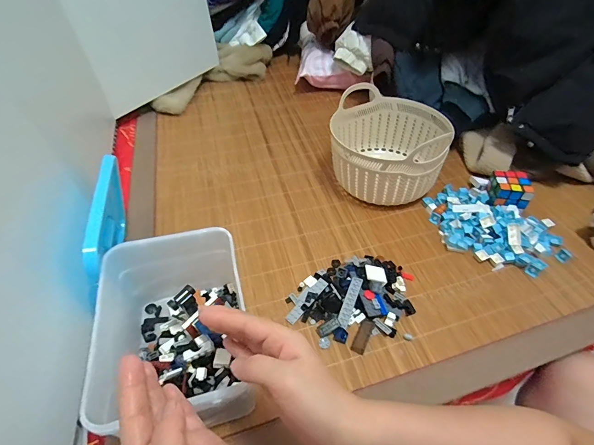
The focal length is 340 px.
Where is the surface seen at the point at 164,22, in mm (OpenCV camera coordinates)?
(-346, -530, 930)

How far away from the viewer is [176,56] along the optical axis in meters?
0.982

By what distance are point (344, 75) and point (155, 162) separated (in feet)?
1.762

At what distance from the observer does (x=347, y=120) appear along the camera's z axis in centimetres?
70.4

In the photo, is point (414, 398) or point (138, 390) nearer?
point (138, 390)

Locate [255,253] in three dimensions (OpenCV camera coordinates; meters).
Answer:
(-0.067, 0.053, 0.576)

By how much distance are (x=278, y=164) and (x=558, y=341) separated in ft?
1.921

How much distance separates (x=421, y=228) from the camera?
1.956 feet

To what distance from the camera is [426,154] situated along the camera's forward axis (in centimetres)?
69.3

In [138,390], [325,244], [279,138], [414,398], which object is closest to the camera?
[138,390]

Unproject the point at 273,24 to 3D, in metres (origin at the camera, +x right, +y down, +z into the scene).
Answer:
(-0.070, -0.621, 1.071)

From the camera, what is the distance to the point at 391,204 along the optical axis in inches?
24.34

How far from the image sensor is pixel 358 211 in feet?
2.093

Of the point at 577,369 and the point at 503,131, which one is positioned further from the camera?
the point at 503,131

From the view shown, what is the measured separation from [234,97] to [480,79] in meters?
0.625

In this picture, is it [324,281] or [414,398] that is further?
[324,281]

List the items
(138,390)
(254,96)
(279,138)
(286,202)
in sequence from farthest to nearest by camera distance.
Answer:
(254,96), (279,138), (286,202), (138,390)

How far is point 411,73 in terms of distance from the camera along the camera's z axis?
2.386 ft

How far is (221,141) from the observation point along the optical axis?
81.0 cm

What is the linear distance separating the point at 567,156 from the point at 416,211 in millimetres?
322

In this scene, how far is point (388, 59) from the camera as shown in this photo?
0.758m

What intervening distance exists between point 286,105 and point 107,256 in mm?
653

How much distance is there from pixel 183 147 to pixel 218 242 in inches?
16.56
